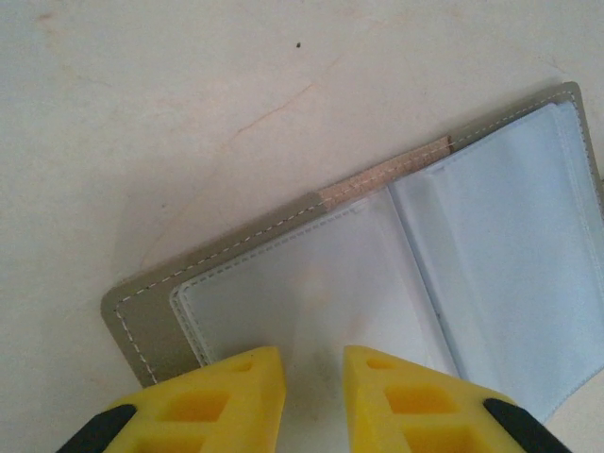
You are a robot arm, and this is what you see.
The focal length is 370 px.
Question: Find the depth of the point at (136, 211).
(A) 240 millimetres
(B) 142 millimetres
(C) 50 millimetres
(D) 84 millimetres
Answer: D

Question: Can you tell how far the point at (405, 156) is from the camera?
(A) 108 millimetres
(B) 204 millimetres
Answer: A

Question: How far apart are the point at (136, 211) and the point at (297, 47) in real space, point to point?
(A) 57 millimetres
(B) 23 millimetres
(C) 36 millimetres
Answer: A

